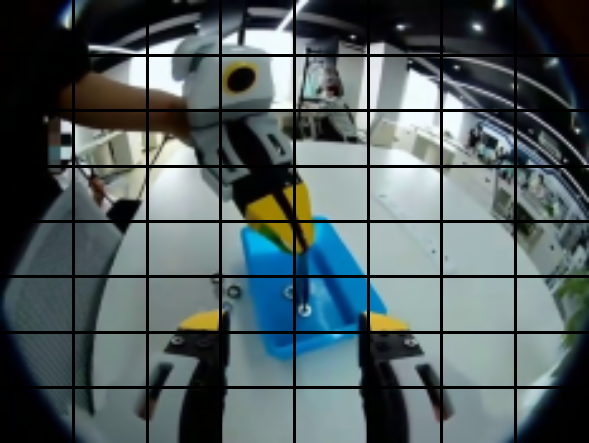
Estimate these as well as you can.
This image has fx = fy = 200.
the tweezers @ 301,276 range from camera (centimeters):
16.2
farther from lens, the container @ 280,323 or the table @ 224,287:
table
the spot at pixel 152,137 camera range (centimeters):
285.3
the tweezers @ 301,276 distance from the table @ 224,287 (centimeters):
12.6
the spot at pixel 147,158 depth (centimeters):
262.1
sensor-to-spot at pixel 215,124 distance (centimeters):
13.8
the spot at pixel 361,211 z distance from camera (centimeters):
39.8
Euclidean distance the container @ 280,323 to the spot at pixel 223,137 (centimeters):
19.7
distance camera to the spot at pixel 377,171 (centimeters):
60.7
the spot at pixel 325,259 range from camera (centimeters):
27.5
